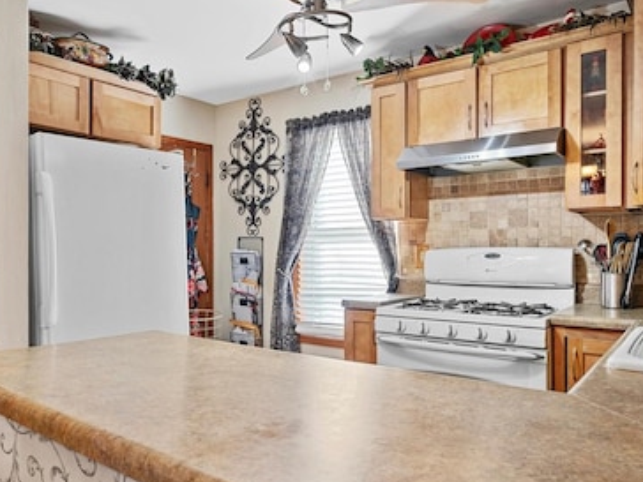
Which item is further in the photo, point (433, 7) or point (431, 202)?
point (431, 202)

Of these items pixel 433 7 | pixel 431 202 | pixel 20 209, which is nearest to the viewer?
pixel 20 209

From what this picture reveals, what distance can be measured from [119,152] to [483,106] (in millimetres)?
1936

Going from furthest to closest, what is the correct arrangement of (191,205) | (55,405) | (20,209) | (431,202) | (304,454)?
(191,205) > (431,202) > (20,209) > (55,405) > (304,454)

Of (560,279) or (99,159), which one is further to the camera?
(560,279)

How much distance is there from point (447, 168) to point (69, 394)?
2.95 meters

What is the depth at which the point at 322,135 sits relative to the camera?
411cm

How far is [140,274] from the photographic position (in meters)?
2.78

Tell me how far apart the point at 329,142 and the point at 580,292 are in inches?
73.8

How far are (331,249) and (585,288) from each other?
168 cm

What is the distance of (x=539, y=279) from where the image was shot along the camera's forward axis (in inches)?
126

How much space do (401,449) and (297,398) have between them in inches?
8.8

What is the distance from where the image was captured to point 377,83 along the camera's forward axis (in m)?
3.56

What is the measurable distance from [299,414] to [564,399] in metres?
0.38

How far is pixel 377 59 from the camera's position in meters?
3.61

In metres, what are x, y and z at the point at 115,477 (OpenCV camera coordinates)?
(-0.26, 0.29, 0.68)

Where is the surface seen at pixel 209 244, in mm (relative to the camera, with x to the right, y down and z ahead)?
(-927, 30, 4608)

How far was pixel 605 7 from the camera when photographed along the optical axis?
3069 millimetres

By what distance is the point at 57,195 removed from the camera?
243cm

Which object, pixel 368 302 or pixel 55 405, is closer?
pixel 55 405

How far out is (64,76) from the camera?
9.22 ft

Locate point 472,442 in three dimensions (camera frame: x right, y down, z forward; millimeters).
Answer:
(159, 215, 624)

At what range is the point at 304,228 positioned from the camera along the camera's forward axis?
4.19 m
